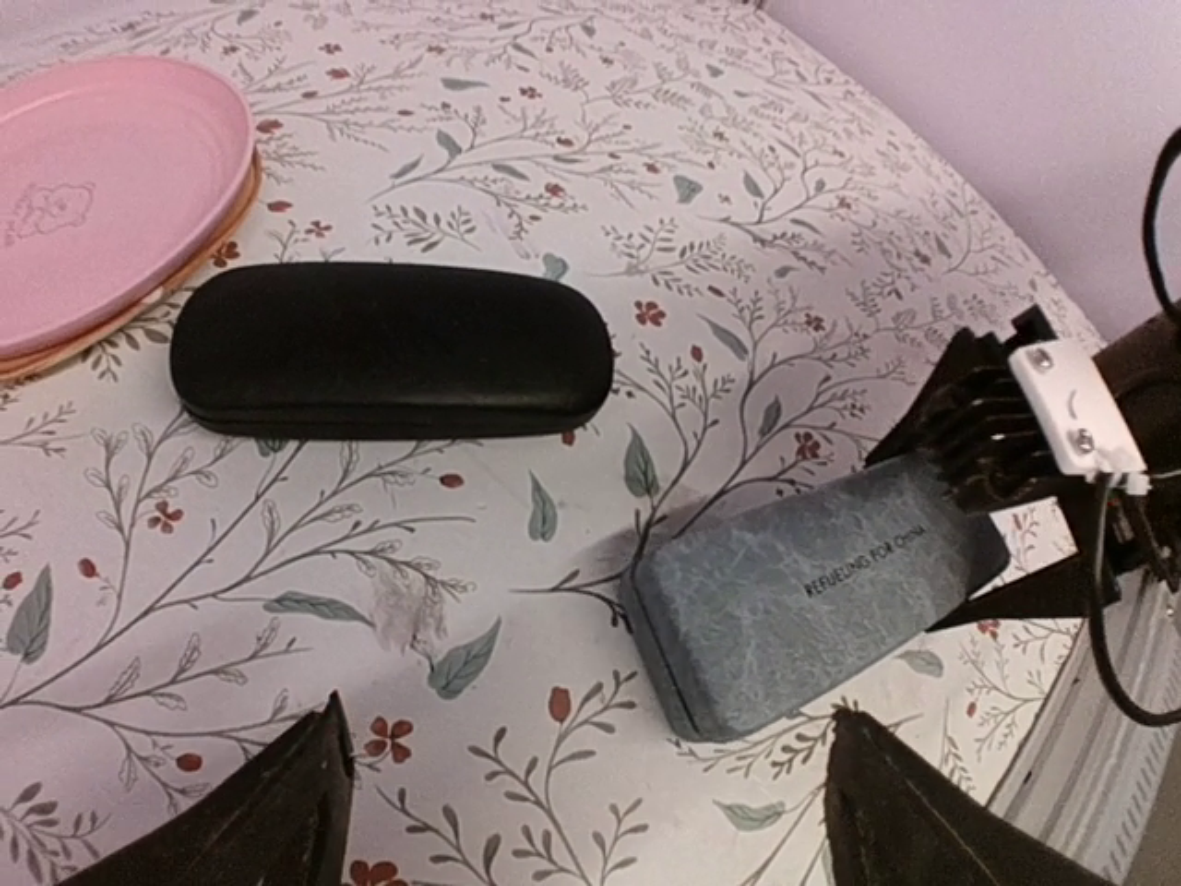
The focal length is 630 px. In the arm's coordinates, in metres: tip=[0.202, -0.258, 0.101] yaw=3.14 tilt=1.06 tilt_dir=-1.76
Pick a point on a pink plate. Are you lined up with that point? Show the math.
Pink plate: at (124, 152)
Spot straight below the gripper: (488, 773)
Gap right in the image ≈ -0.207 m
Gap up in the image ≈ 0.228 m
Image right, in the arm's axes = (cos(yaw), sin(yaw)) = (cos(3.14), sin(3.14)) = (-1.000, 0.002)
Image up, in the arm's axes = (-sin(yaw), cos(yaw)) = (-0.002, -1.000)
Move = gap right × image right + gap up × image up = -0.207 × (-1.000, 0.002) + 0.228 × (-0.002, -1.000) = (0.207, -0.228) m
New position = tip + move = (0.202, -0.258) + (0.207, -0.228) = (0.409, -0.486) m
Length of the move = √(0.207² + (-0.228)²) = 0.308 m
Lined up (within 0.02 m)? 0.308 ≥ 0.02, so no
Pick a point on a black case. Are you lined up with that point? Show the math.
Black case: at (305, 351)
Spot straight below the gripper: (488, 773)
Gap right in the image ≈ -0.075 m
Gap up in the image ≈ 0.118 m
Image right, in the arm's axes = (cos(yaw), sin(yaw)) = (cos(3.14), sin(3.14)) = (-1.000, 0.002)
Image up, in the arm's axes = (-sin(yaw), cos(yaw)) = (-0.002, -1.000)
Move = gap right × image right + gap up × image up = -0.075 × (-1.000, 0.002) + 0.118 × (-0.002, -1.000) = (0.075, -0.118) m
New position = tip + move = (0.202, -0.258) + (0.075, -0.118) = (0.277, -0.376) m
Length of the move = √(0.075² + (-0.118)²) = 0.140 m
Lined up (within 0.02 m)? 0.140 ≥ 0.02, so no
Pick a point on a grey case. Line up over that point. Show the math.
Grey case: at (764, 608)
Spot straight below the gripper: (488, 773)
Gap right in the image ≈ 0.077 m
Gap up in the image ≈ 0.048 m
Image right, in the arm's axes = (cos(yaw), sin(yaw)) = (cos(3.14), sin(3.14)) = (-1.000, 0.002)
Image up, in the arm's axes = (-sin(yaw), cos(yaw)) = (-0.002, -1.000)
Move = gap right × image right + gap up × image up = 0.077 × (-1.000, 0.002) + 0.048 × (-0.002, -1.000) = (-0.077, -0.048) m
New position = tip + move = (0.202, -0.258) + (-0.077, -0.048) = (0.125, -0.306) m
Length of the move = √((-0.077)² + (-0.048)²) = 0.091 m
Lined up already (within 0.02 m)? 0.091 ≥ 0.02, so no
